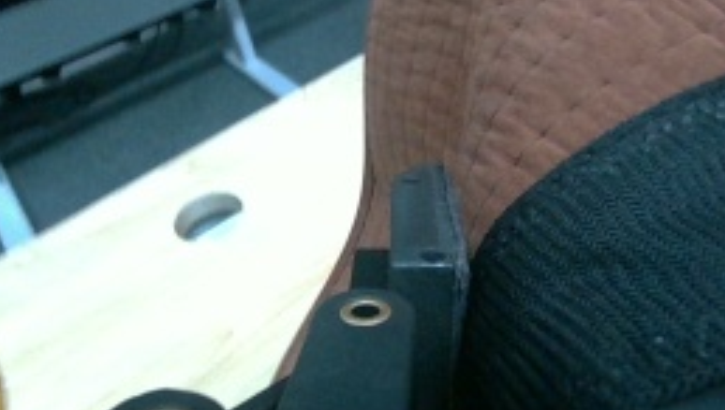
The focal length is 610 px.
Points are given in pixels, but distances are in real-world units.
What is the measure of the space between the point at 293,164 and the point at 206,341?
16.2cm

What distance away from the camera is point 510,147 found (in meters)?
0.091

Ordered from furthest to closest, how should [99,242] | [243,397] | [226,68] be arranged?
[226,68] → [99,242] → [243,397]

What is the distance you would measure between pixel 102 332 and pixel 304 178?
0.557ft

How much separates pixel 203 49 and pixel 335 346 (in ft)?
6.934

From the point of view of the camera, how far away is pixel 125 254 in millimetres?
435

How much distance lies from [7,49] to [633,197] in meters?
1.736

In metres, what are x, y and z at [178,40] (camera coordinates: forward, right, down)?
(2.128, -0.628, -0.564)

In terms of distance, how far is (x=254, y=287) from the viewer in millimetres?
389

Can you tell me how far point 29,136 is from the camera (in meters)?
1.808

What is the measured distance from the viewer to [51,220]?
4.906ft

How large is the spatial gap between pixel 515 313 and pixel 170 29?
2328 millimetres

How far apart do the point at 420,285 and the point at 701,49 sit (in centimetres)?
4.9

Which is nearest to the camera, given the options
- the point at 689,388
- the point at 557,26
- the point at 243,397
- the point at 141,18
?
the point at 689,388

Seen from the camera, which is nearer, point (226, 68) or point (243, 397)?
point (243, 397)

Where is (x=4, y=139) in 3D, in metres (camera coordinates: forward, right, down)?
(1.816, -1.029, -0.191)

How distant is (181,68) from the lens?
6.475 ft

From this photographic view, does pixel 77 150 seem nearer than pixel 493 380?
No

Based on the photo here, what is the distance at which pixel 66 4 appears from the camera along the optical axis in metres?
1.541

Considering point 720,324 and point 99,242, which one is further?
point 99,242

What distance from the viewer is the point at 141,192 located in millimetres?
484

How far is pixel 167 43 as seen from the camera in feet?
6.989

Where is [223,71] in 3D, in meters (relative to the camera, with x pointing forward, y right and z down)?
(1.915, -0.428, -0.414)
